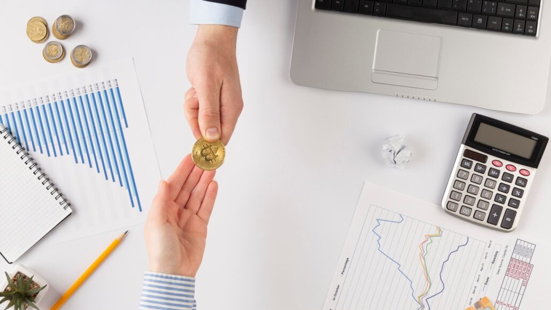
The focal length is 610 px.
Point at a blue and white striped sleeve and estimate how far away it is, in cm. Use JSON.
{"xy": [167, 292], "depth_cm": 66.8}
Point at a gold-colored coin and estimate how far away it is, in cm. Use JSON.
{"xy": [208, 154], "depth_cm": 69.7}
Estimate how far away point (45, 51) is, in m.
0.733
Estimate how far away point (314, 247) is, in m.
0.745
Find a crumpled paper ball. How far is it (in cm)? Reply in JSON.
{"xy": [396, 151], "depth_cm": 72.1}
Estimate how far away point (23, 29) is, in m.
0.738
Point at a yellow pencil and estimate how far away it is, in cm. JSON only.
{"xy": [88, 272], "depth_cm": 73.6}
